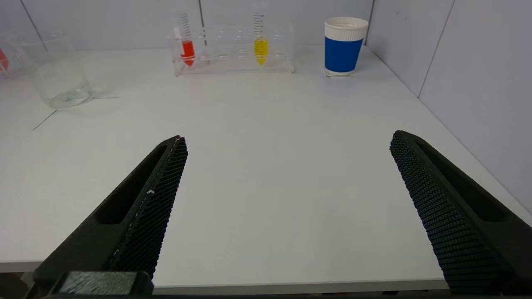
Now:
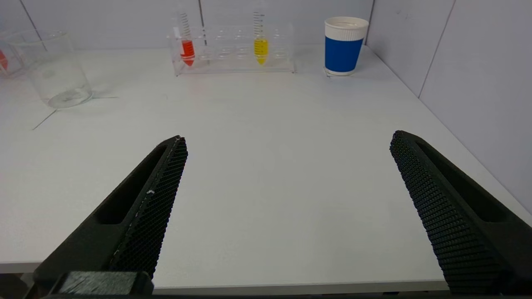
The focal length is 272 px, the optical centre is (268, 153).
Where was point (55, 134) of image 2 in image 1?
[55, 134]
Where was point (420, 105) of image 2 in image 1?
[420, 105]
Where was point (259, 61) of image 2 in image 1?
[259, 61]
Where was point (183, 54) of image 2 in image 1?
[184, 54]
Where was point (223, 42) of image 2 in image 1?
[223, 43]
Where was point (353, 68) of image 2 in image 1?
[353, 68]
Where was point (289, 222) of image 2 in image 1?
[289, 221]
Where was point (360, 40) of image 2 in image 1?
[360, 41]
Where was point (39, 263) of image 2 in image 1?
[39, 263]
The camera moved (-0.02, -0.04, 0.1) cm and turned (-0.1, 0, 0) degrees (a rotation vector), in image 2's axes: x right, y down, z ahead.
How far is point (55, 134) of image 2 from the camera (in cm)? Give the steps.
In image 1: (55, 134)
Lens distortion: small
Corrected for the turn = (55, 134) rotated by (0.1, 0, 0) degrees = (55, 134)
Disparity in x = 55 - 55 = 0 px, too small to triangulate
Depth: about 37.8 cm
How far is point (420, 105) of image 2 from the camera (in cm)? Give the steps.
In image 1: (420, 105)
Lens distortion: small
Corrected for the turn = (420, 105) rotated by (0.1, 0, 0) degrees = (420, 105)
Disparity in x = 420 - 420 = 0 px, too small to triangulate
Depth: about 43.0 cm
